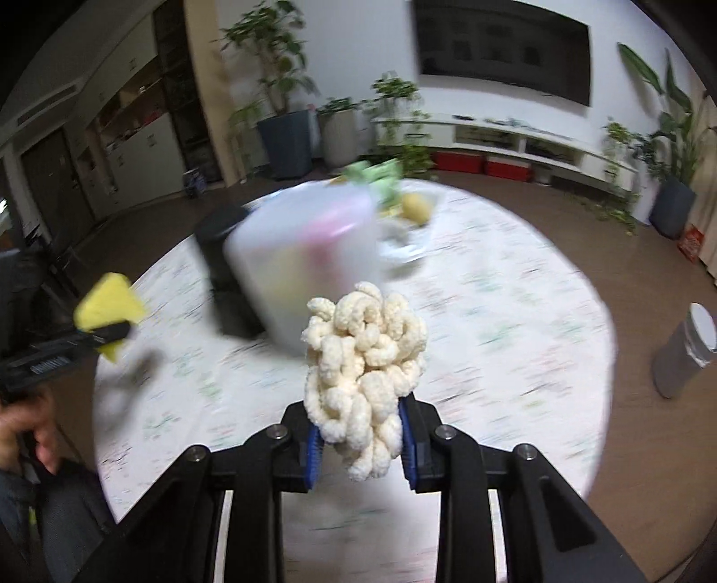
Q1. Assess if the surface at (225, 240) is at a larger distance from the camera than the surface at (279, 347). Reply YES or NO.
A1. NO

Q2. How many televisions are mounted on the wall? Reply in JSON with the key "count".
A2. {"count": 1}

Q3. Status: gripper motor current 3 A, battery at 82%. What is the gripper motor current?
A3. 3 A

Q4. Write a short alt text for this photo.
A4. A gripper holds a bundle of cream-coloured, fluffy material above a round table in a living room.

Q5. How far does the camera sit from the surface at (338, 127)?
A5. 1.529 metres

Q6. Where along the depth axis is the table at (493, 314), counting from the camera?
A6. 0.252 metres

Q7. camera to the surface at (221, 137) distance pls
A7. 1.829 metres

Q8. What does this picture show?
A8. It shows a living room with potted plants and a wall-mounted screen, seen past a black gripper holding something cream and fluffy over a table with a patterned white top.

